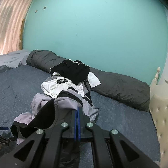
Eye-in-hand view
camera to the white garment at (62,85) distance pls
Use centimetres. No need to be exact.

About 68 centimetres

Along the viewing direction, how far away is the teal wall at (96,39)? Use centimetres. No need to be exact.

About 94 centimetres

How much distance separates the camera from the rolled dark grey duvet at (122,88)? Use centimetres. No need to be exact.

About 77 centimetres

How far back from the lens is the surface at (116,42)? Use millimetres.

About 877 millimetres

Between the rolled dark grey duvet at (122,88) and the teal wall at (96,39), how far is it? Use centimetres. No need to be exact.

About 71 centimetres

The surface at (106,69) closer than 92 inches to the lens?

Yep

